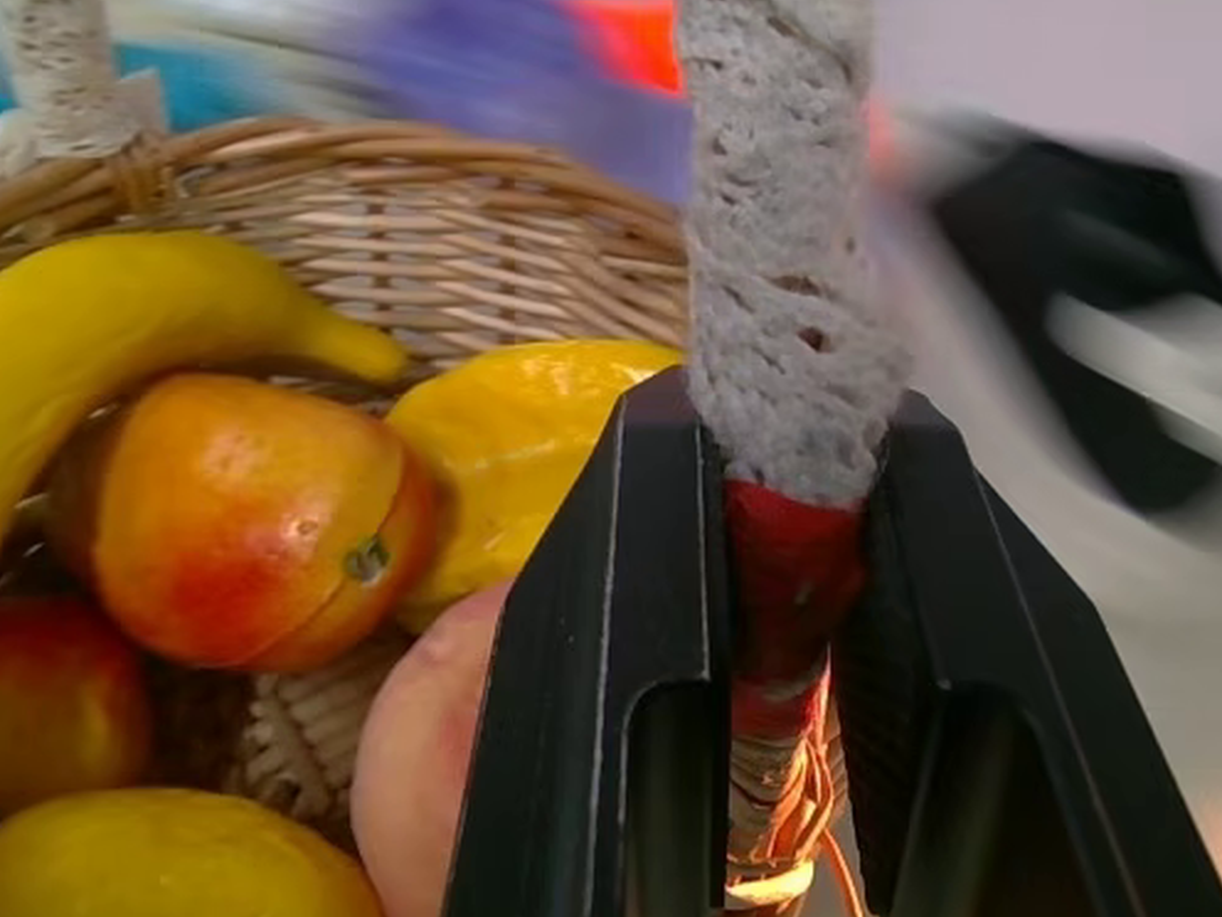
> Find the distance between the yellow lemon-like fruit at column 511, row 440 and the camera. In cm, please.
21.4 centimeters
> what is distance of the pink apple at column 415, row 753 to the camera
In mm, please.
150 millimeters
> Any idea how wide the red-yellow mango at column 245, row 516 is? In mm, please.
64 millimeters
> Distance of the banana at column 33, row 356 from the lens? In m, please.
0.170 meters
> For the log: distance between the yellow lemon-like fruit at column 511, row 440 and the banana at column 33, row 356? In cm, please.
9.1 centimeters
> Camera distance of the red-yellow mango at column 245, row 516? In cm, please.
18.0 centimeters
